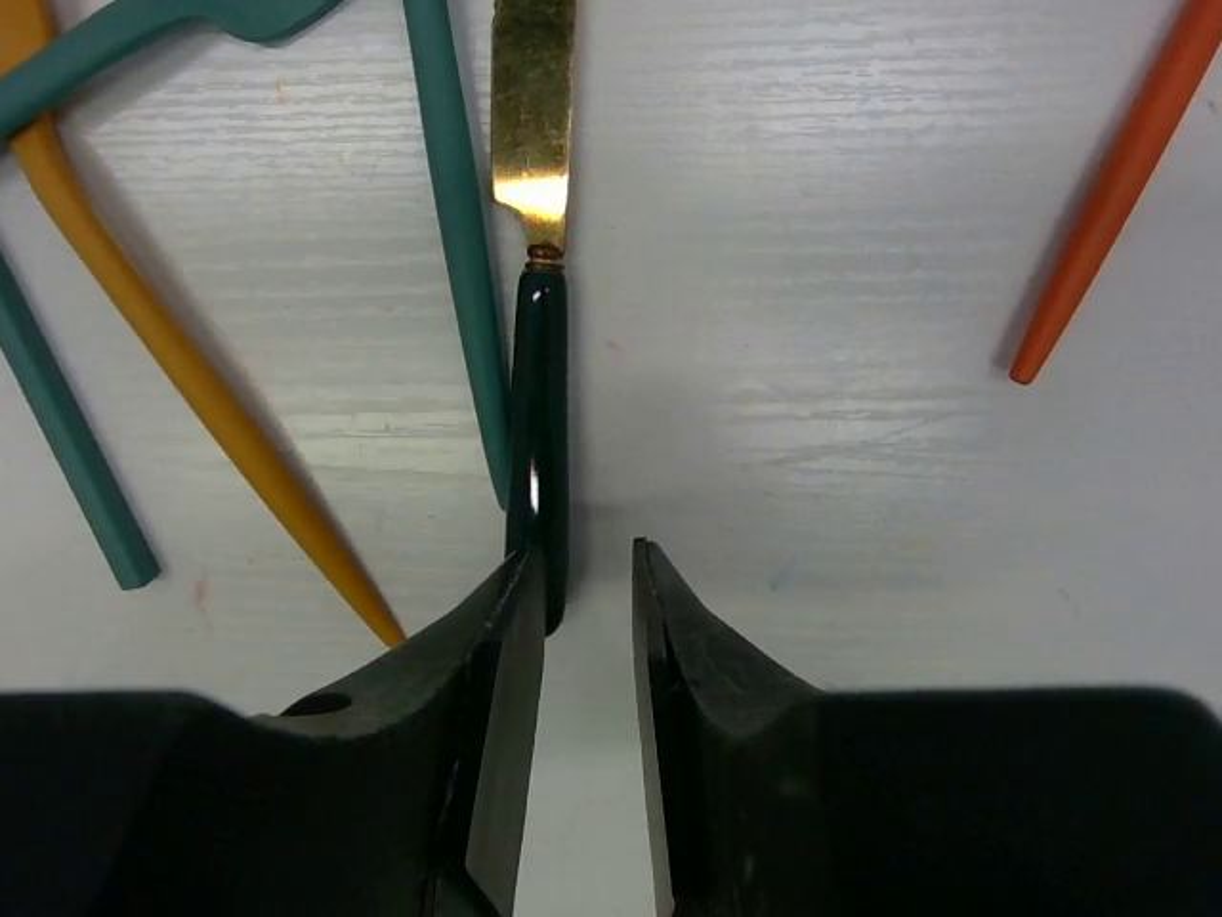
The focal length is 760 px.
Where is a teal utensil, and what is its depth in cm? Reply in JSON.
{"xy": [58, 411], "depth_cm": 16.0}
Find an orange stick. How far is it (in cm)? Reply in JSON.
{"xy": [1190, 46], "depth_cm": 13.3}
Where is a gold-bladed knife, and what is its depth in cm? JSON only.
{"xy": [545, 46], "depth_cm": 13.6}
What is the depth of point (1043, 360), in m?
0.150
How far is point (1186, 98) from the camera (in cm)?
13.5
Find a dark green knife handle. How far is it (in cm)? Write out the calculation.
Position in the image: (541, 325)
Edge pixels: (510, 447), (568, 447)
Apparent span = 568 − 510 = 58 px
Real span ≈ 1.2 cm
Depth = focal length × real span / apparent span = 760 × 1.2 / 58 = 15.7 cm
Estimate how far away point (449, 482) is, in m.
0.168
